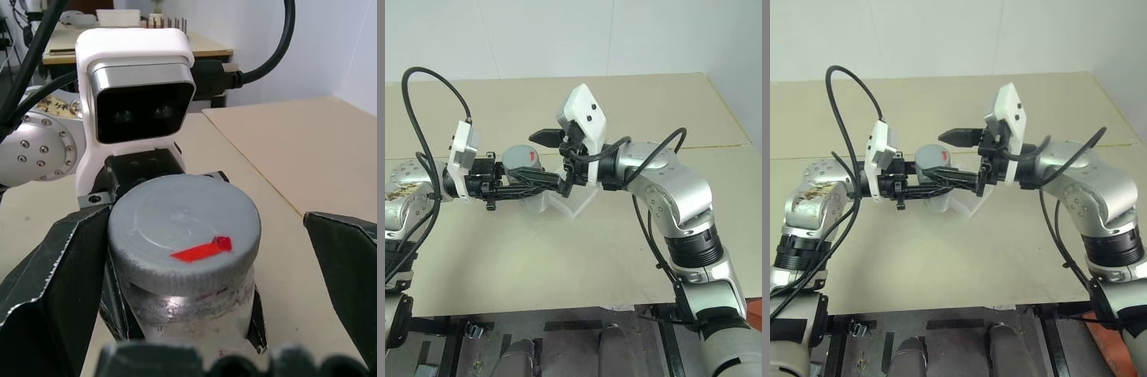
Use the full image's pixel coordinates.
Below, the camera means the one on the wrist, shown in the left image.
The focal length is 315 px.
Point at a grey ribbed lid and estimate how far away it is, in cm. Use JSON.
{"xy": [185, 227], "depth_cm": 9.0}
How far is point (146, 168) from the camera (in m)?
0.154
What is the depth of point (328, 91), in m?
0.857
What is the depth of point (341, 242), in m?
0.082
